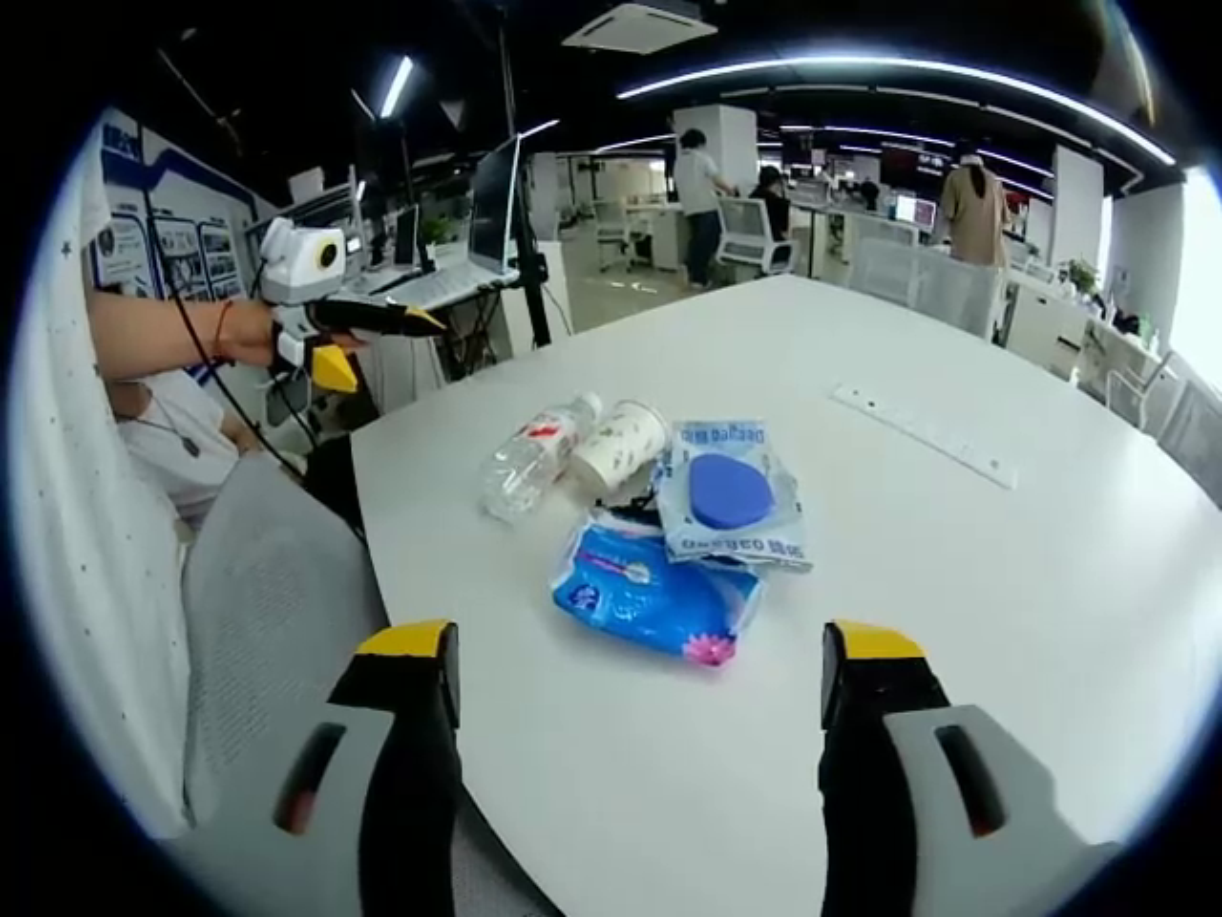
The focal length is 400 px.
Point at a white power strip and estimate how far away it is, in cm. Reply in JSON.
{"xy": [948, 447], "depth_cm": 39.3}
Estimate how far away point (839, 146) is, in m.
3.766
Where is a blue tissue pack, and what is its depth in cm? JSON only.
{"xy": [621, 587], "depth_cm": 26.2}
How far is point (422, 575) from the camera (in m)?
0.316
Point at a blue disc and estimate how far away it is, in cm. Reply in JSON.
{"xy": [728, 491], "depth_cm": 33.3}
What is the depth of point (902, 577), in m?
0.271
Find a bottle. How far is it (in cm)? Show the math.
Position in the image: (531, 459)
Edge pixels: (517, 434), (562, 470)
Span in pixels = √((562 - 517)² + (470 - 434)²) = 58 px
True span ≈ 5.6 cm
Distance from the camera = focal length · true span / span in pixels = 400 · 5.6 / 58 = 38.6 cm
